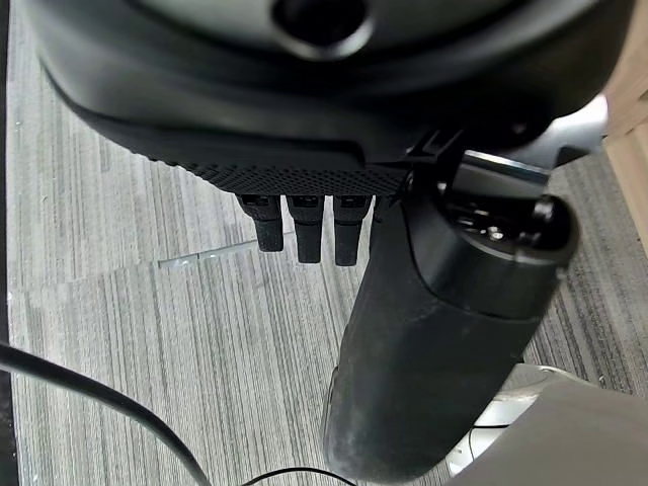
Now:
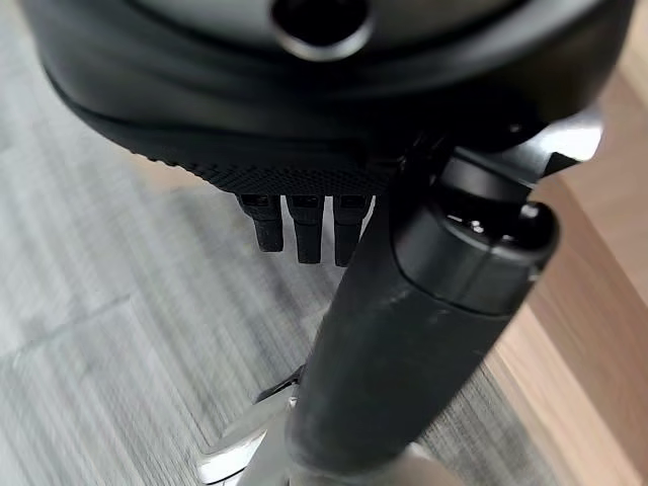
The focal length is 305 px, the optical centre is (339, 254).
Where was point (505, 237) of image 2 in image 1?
on the gripper
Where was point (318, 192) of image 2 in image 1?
on the gripper
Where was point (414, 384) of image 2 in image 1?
on the gripper
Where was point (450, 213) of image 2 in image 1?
on the gripper
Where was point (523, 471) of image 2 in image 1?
out of view
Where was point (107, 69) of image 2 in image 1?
on the gripper
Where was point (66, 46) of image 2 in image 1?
on the gripper
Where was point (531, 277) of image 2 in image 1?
on the gripper
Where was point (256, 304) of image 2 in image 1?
hidden
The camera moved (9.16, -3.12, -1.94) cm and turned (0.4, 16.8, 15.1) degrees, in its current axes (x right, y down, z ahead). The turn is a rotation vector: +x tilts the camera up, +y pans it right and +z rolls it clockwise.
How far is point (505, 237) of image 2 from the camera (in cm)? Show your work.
Match in image 1: it moves with the camera, so can't triangulate
Depth by eye ≈ 5.2 cm
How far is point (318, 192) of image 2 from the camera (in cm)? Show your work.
Match in image 1: it moves with the camera, so can't triangulate
Depth by eye ≈ 9.0 cm
